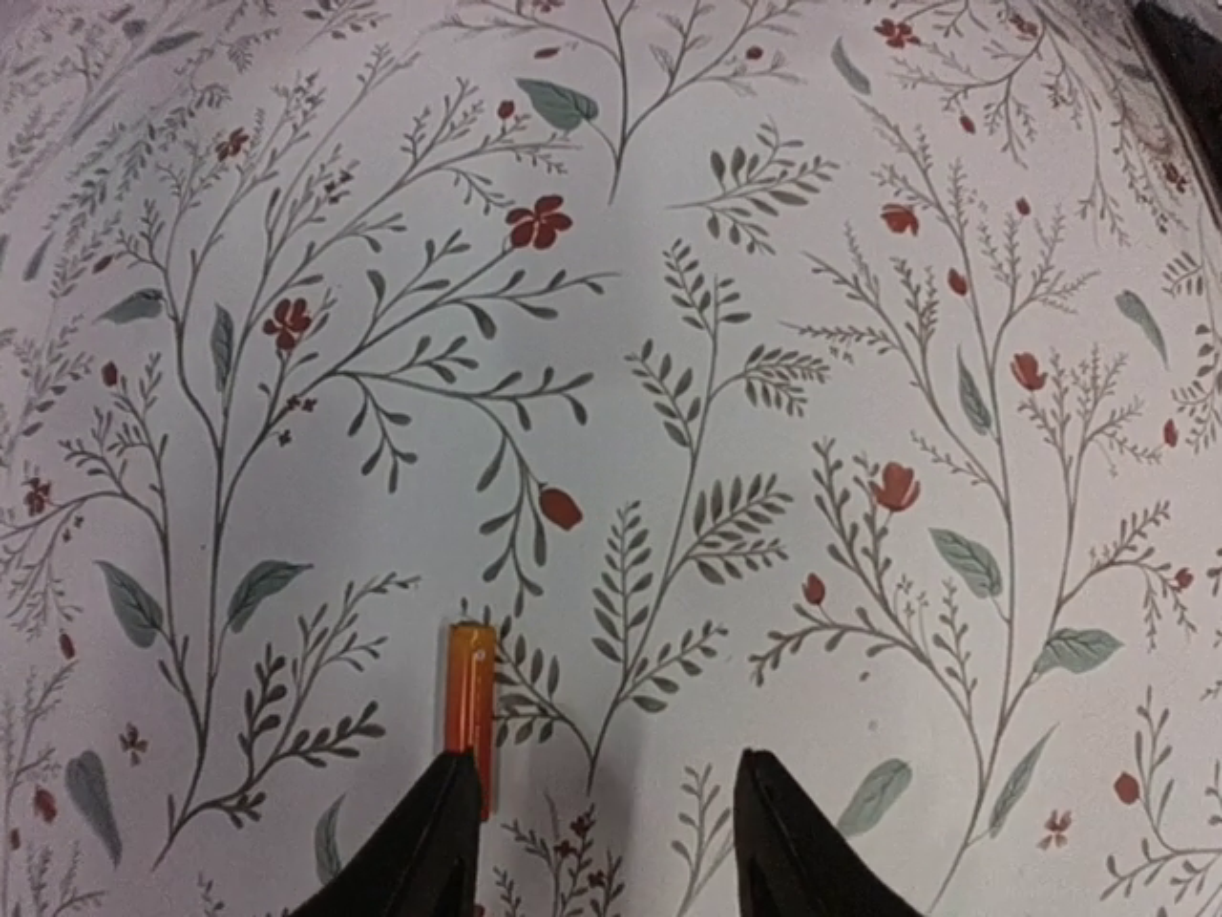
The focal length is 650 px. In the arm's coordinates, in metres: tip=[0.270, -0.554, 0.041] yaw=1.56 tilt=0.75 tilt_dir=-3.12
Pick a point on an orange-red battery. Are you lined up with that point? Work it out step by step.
Orange-red battery: at (472, 640)
Spot straight below the gripper: (614, 751)
Error right in the image ≈ -0.030 m
Error up in the image ≈ 0.024 m
Image right, in the arm's axes = (cos(yaw), sin(yaw)) = (cos(1.56), sin(1.56)) = (0.011, 1.000)
Image up, in the arm's axes = (-sin(yaw), cos(yaw)) = (-1.000, 0.011)
Move = error right × image right + error up × image up = -0.030 × (0.011, 1.000) + 0.024 × (-1.000, 0.011) = (-0.024, -0.030) m
Goal = tip + move = (0.270, -0.554) + (-0.024, -0.030) = (0.246, -0.584) m
Distance to move = √((-0.024)² + (-0.030)²) = 0.038 m
Lined up (within 0.02 m)? 0.038 ≥ 0.02, so no
